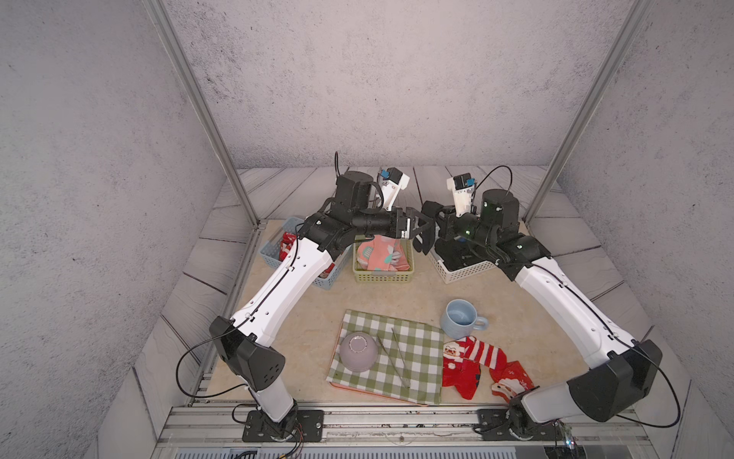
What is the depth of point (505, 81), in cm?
86.0
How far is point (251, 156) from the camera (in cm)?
104.6
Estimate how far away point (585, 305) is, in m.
0.458
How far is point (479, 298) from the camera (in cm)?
99.4
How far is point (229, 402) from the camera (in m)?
0.816
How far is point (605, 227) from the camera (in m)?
0.858
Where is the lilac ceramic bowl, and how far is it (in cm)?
(359, 350), 81.0 cm
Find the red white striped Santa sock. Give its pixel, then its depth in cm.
(475, 350), 86.9 cm
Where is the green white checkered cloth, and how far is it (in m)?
(408, 366), 0.841 m
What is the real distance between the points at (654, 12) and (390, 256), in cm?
92.8
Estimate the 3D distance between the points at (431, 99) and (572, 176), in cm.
56.2
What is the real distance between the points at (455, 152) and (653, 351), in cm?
79.5
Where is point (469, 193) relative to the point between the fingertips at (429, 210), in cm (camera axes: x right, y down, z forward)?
6.7, -2.6, -11.1
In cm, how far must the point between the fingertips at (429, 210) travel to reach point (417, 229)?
15.3
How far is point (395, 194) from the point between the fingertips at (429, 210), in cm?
16.9
